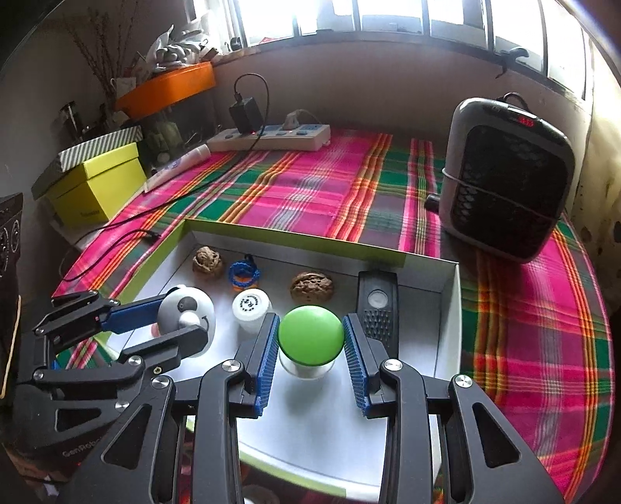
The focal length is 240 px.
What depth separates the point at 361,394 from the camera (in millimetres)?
72

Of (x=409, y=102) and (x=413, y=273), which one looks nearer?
(x=413, y=273)

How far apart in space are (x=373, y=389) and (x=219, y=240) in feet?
0.616

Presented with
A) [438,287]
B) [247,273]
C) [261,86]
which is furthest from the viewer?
[261,86]

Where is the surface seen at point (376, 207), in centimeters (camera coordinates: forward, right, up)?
(24.0, 7.1, 5.6)

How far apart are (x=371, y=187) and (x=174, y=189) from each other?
31.3 centimetres

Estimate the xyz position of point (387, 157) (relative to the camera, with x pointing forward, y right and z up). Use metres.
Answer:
(0.324, 0.120, 0.157)

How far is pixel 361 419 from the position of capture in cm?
11.4

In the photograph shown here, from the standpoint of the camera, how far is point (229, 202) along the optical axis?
0.281 meters

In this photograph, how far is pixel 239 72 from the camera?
1.424 ft

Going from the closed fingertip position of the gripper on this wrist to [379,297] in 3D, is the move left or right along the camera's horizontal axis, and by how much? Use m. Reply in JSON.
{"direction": "right", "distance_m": 0.043}

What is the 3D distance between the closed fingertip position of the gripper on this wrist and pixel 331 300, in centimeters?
4.5

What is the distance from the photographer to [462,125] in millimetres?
129

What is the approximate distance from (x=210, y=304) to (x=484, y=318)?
0.645ft

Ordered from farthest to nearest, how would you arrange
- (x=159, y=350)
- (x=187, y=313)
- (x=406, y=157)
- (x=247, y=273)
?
(x=406, y=157), (x=247, y=273), (x=187, y=313), (x=159, y=350)

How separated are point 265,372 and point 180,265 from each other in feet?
0.586

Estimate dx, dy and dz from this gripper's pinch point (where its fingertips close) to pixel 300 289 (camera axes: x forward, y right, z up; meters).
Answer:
(0.026, -0.006, 0.017)

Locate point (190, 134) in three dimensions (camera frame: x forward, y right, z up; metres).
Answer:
(0.480, -0.292, 0.312)

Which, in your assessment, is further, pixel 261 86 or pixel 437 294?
pixel 261 86

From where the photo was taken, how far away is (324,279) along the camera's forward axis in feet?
0.521

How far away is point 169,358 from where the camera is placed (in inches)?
3.90

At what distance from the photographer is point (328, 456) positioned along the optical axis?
0.101m

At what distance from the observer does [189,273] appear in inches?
8.14

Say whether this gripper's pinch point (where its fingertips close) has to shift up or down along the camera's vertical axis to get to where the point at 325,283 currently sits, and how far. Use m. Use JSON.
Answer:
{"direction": "up", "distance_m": 0.022}

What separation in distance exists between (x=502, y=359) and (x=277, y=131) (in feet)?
1.485

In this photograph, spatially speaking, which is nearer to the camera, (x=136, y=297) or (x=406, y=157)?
(x=136, y=297)

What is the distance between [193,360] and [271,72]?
0.575m
